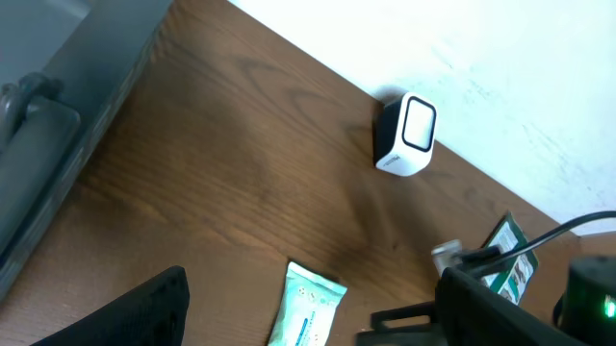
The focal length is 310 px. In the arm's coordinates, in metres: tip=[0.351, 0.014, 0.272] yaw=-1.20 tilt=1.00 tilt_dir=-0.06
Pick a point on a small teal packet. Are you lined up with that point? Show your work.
Small teal packet: pixel (313, 296)
Going straight down, the gripper lands at: (155, 299)
Error right in the picture ≈ 0.188 m
Error up in the picture ≈ 0.009 m
Picture right, in the arm's axes = (cos(yaw), sin(yaw)) = (cos(-1.20), sin(-1.20)) = (0.362, -0.932)
Picture up, in the arm's axes = (-sin(yaw), cos(yaw)) = (0.932, 0.362)
Move = error right · picture right + error up · picture up = 0.188 · (0.362, -0.932) + 0.009 · (0.932, 0.362) = (0.076, -0.172) m
Goal = tip + move = (0.351, 0.014) + (0.076, -0.172) = (0.427, -0.158) m
Distance to move = √(0.076² + (-0.172)²) = 0.188 m
Lined up (within 0.02 m)? 0.188 ≥ 0.02, so no
